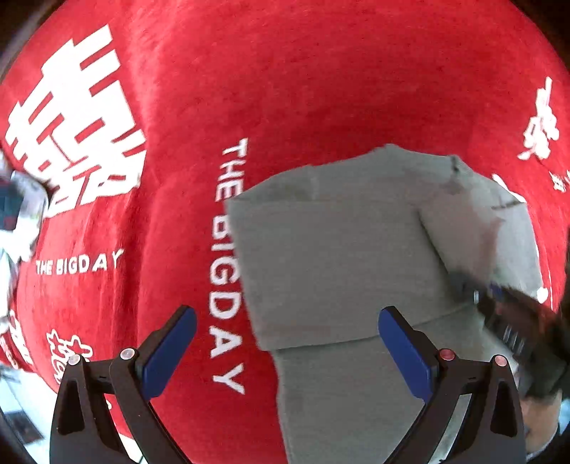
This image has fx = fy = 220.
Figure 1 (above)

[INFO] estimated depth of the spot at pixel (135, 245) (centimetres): 27.2
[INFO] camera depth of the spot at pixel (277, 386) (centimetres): 19.2
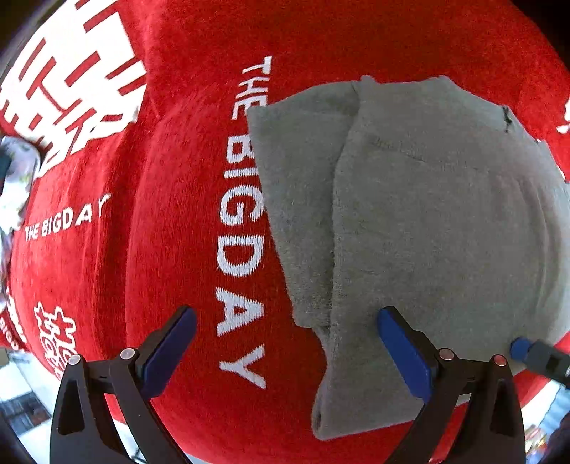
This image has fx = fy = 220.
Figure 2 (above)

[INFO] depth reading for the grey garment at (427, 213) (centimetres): 12.7
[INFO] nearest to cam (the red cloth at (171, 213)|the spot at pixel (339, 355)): spot at pixel (339, 355)
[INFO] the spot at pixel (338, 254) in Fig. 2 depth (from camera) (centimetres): 12.9
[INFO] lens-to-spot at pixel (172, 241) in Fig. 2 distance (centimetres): 16.5
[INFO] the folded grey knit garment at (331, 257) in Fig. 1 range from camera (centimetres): 21.9
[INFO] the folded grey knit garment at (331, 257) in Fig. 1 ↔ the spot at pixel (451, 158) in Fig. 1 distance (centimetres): 25.2
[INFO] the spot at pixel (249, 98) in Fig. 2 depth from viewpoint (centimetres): 17.5
